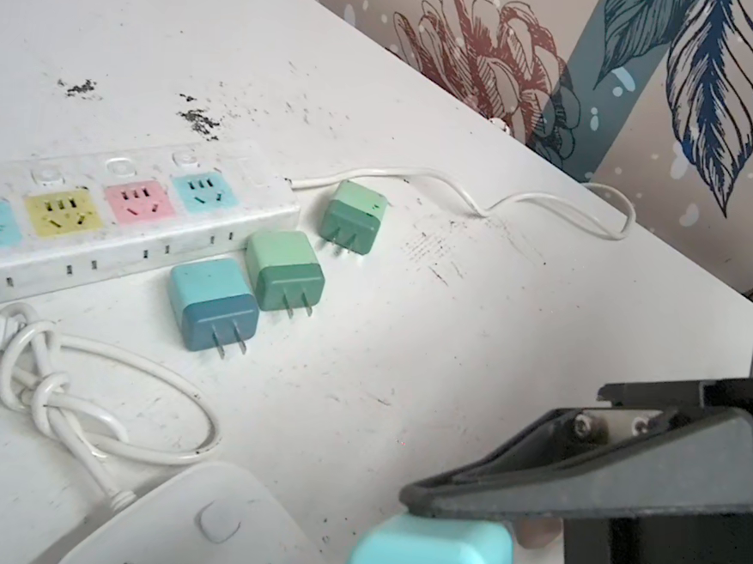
[request] Which way in the image, up or down, should the robot move the blue square socket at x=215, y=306 to put it at the white square socket block at x=203, y=549?
[reply] Down
[request] Is the blue square socket less than 7 centimetres wide? (Y/N)
[reply] Y
[request] Determine whether the white square socket block at x=203, y=549 must move left or right to become horizontally centred in the image.
[reply] Right
